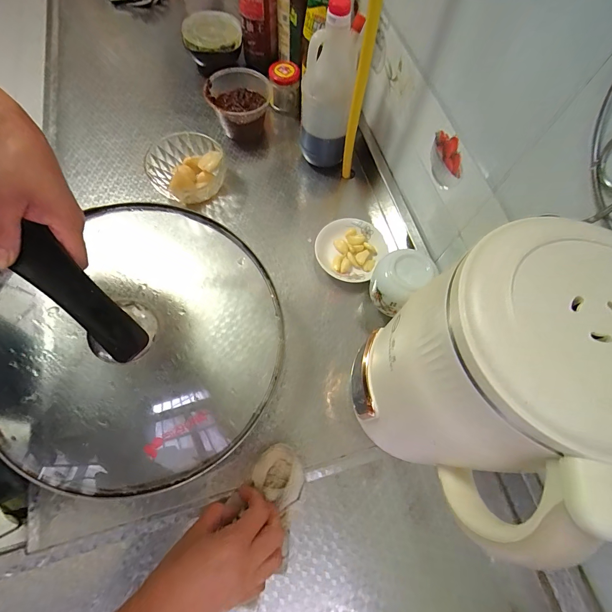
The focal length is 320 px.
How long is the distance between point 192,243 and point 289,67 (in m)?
0.363

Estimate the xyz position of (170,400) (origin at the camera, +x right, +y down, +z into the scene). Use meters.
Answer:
(-0.203, 0.142, 0.479)

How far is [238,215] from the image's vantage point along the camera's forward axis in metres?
0.530

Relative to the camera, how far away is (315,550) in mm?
660

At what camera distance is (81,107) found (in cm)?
58.9

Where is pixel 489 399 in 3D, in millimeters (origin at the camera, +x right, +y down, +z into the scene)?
(88, 45, 153)

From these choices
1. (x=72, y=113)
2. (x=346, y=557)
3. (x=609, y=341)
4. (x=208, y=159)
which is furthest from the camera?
(x=346, y=557)

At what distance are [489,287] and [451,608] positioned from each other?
784 millimetres

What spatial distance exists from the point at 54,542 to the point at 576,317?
51.7cm

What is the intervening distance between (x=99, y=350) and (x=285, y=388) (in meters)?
0.219

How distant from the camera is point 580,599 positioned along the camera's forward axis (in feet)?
1.041

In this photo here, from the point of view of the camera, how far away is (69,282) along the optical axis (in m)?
0.289

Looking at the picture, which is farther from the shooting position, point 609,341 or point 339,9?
point 339,9

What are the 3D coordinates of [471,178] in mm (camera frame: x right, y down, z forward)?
(187, -144, 359)

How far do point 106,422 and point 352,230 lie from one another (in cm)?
46.3

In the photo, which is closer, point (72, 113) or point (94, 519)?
point (94, 519)

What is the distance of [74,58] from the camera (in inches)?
60.87

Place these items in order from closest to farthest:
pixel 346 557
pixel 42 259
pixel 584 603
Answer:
pixel 42 259, pixel 584 603, pixel 346 557

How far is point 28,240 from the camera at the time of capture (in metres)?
0.278

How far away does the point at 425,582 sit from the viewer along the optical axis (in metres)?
0.642

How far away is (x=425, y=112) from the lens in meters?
0.396

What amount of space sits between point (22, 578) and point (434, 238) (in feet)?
2.060

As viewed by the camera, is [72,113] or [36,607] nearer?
[36,607]
